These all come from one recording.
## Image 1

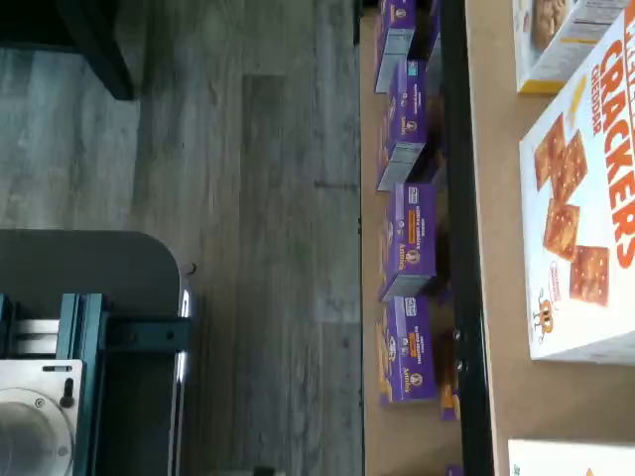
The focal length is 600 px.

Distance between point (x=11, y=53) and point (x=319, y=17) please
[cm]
58.7
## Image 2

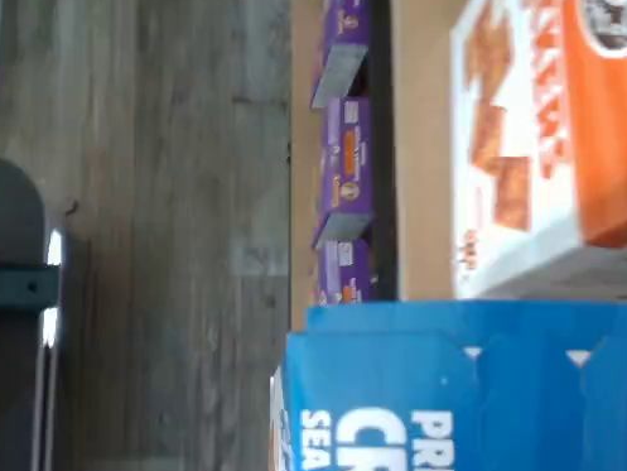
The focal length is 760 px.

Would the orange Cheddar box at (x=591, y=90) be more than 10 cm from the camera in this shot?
yes
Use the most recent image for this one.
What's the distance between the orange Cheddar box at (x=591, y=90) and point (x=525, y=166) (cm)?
5.1
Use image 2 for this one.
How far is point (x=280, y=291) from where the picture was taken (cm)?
108.3
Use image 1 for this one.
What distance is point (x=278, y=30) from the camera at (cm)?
115.4
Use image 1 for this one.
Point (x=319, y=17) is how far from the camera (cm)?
116.2
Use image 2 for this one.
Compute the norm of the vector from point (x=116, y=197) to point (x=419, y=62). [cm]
78.9
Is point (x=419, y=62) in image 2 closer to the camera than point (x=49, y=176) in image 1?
yes
